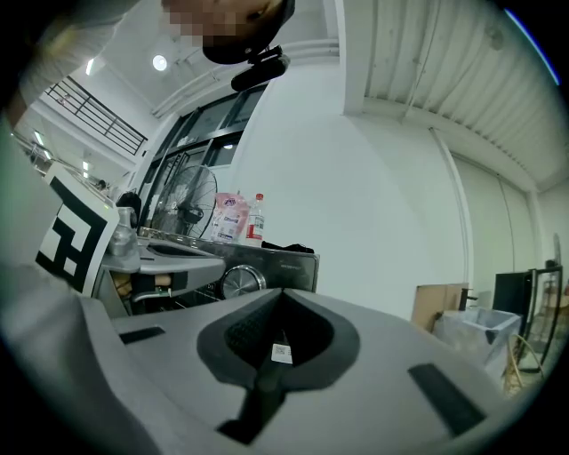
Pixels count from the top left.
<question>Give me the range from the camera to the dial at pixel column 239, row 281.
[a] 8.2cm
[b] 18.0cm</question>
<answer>[b]</answer>
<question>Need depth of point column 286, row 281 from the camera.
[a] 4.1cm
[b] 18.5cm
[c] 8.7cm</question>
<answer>[b]</answer>
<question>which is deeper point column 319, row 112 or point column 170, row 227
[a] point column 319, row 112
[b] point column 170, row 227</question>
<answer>[b]</answer>
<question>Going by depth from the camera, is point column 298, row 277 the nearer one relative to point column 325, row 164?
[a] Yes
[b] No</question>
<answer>[a]</answer>
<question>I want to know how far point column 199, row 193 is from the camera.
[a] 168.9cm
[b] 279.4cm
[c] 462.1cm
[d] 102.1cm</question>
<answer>[a]</answer>
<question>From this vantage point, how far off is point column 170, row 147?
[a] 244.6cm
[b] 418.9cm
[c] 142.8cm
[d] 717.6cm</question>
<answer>[a]</answer>
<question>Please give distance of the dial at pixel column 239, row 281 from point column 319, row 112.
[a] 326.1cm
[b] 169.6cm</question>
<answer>[b]</answer>
